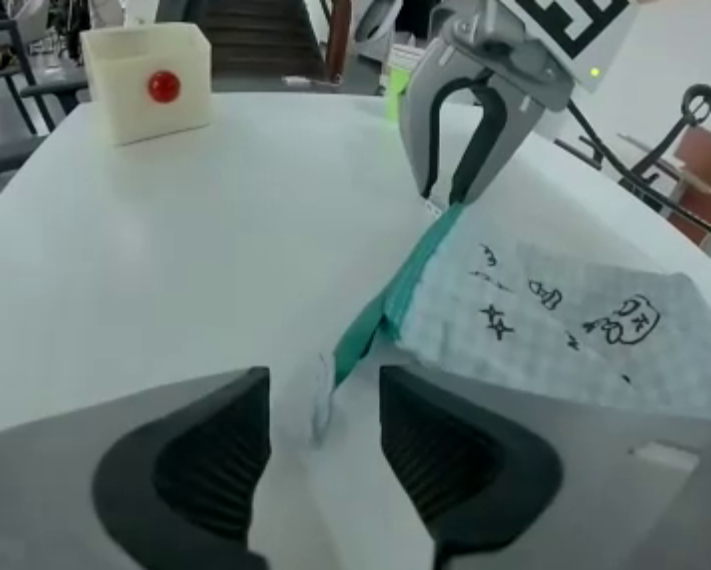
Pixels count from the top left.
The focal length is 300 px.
Operator: What's the depth to the surface at <334, 487> (cm)? Number only.
Robot: 10.4
Operator: Depth reading at the surface at <48, 227> (cm)? Number only.
Robot: 13.8
Operator: Pick the nearer of the surface at <160, 181> and the surface at <236, 35>.
Robot: surface at <160, 181>
